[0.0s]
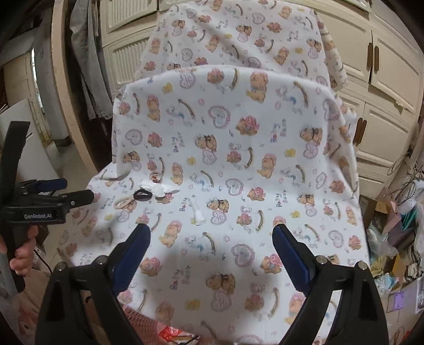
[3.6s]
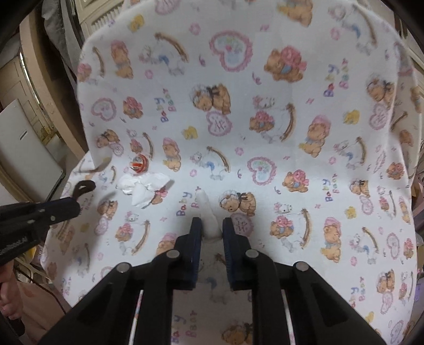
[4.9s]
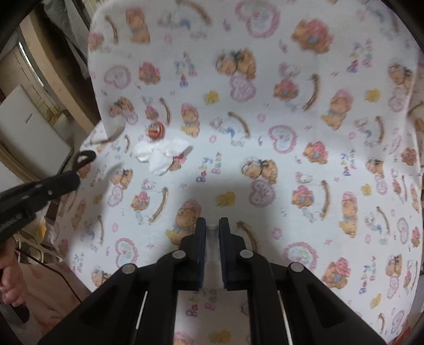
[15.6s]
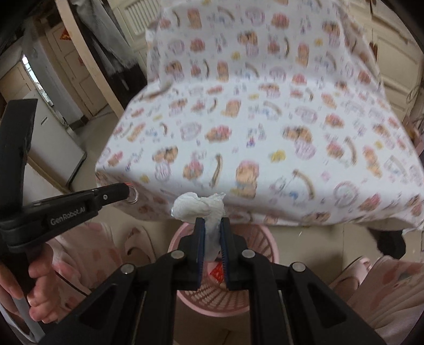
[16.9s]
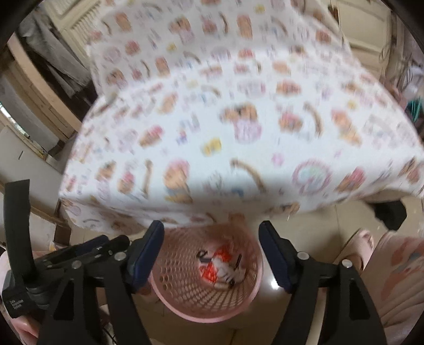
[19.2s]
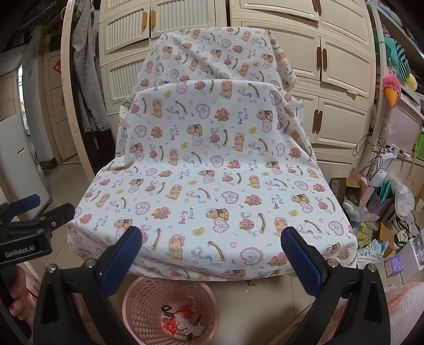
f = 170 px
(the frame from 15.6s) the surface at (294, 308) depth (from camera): 0.043 m.
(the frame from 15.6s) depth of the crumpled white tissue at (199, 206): 0.146 m.
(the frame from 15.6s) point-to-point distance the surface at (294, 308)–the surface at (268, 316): 0.018 m.
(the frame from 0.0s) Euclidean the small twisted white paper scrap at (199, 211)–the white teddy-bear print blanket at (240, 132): 0.141 m.
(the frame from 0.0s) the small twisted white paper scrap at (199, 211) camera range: 0.265 m.
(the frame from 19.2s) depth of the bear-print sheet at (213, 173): 0.377 m.
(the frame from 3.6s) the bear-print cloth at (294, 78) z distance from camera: 0.104 m.
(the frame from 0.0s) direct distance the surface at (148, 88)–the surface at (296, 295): 0.367 m.
